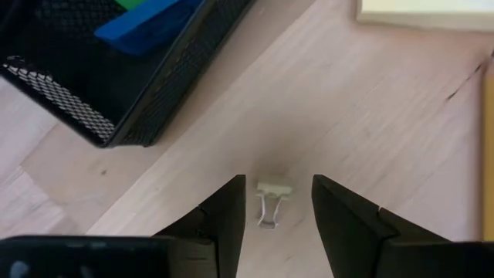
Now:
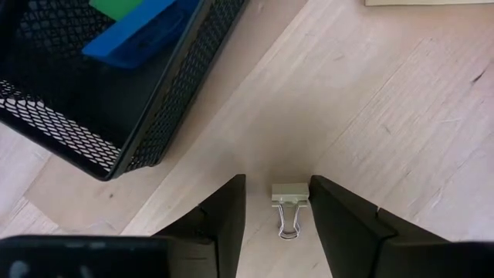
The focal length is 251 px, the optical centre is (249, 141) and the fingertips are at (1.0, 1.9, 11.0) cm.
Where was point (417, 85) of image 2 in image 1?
[397, 97]
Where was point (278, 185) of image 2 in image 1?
[265, 177]
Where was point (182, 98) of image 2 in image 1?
[180, 85]
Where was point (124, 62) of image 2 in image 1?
[131, 48]
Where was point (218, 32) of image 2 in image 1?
[220, 28]
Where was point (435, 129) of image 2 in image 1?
[411, 138]
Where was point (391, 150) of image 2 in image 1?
[370, 153]
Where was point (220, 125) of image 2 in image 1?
[215, 115]
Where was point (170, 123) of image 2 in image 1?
[166, 106]
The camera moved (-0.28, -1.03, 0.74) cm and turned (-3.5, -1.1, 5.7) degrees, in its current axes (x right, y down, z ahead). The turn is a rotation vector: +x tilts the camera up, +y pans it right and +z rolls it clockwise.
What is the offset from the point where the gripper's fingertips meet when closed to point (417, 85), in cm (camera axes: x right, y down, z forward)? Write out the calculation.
Match in image 1: (397, 97)
Lens distortion: small
With the camera's turn undone = (397, 97) rotated by (3.5, 1.1, -5.7) degrees = (400, 65)
Shift in y = 65 - 85 = -20 px
Pixels from centre = 65 - 141 = -76 px
Depth = (focal length * move down - pixels from centre * move ahead) / shift = (251 * (-1.03) - (-76) * 0.74) / (-20) = (-258.53 - (-56.24)) / (-20) = -202.29 / (-20) = 10.1 cm
Right of the camera = (x - centre x) * depth / focal length = (417 - 249) * 10.1 / 251 = 6.8 cm
Down from the camera = (y - centre y) * depth / focal length = (85 - 141) * 10.1 / 251 = -2.3 cm
From the fingertips = (right, down, depth) - fingertips = (6.8, -2.3, 10.1) - (1.0, 1.9, 11.0) = (5.8, -4.2, -0.9) cm
Between the fingers? no
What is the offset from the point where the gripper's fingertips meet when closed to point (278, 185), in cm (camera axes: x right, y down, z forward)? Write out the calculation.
Match in image 1: (265, 177)
Lens distortion: small
With the camera's turn undone = (265, 177) rotated by (3.5, 1.1, -5.7) degrees = (272, 160)
Shift in y = 160 - 185 = -25 px
Pixels from centre = 160 - 141 = 19 px
Depth = (focal length * move down - pixels from centre * move ahead) / shift = (251 * (-1.03) - 19 * 0.74) / (-25) = (-258.53 - 14.06) / (-25) = -272.59 / (-25) = 10.9 cm
Right of the camera = (x - centre x) * depth / focal length = (278 - 249) * 10.9 / 251 = 1.3 cm
Down from the camera = (y - centre y) * depth / focal length = (185 - 141) * 10.9 / 251 = 1.9 cm
From the fingertips = (right, down, depth) - fingertips = (1.3, 1.9, 10.9) - (1.0, 1.9, 11.0) = (0.3, 0.0, -0.1) cm
Between the fingers? yes
